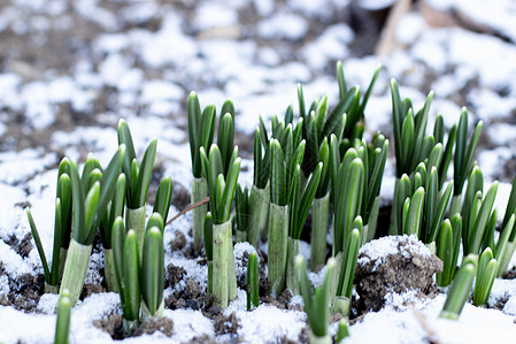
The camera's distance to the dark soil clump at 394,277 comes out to 40.1 centimetres.
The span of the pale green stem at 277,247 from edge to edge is 0.9 centimetres.
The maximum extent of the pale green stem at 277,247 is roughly 4.2 centimetres.
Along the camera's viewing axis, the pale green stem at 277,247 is 41.4 centimetres out.
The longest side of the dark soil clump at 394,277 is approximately 4.5 centimetres.
